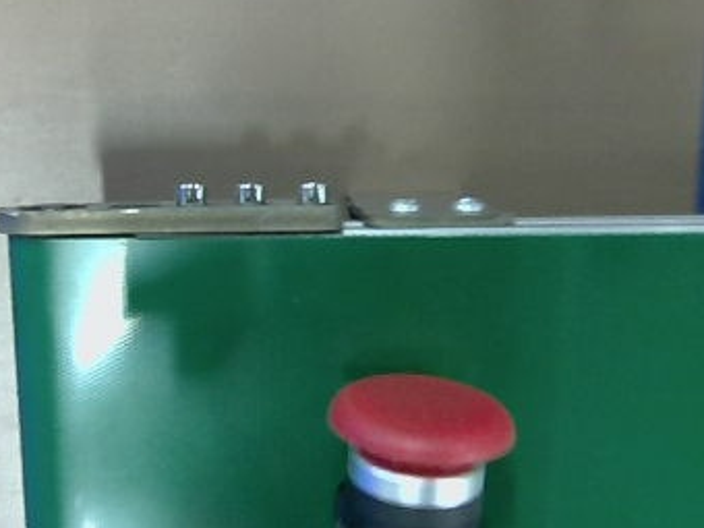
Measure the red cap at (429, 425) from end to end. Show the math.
Actual size ≈ 4.1 cm
Opposite edges: (332, 425), (512, 425)
Size in the image = 512 − 332 = 180 px
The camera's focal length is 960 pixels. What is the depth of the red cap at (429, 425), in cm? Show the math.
Distance from the camera = focal length × actual size ÷ size in the image = 960 × 4.1 ÷ 180 = 21.9 cm
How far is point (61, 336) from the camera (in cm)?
22.5
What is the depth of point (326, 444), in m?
0.227
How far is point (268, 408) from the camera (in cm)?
22.7
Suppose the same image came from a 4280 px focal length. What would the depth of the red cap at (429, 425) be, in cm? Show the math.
Distance from the camera = focal length × actual size ÷ size in the image = 4280 × 4.1 ÷ 180 = 97.5 cm
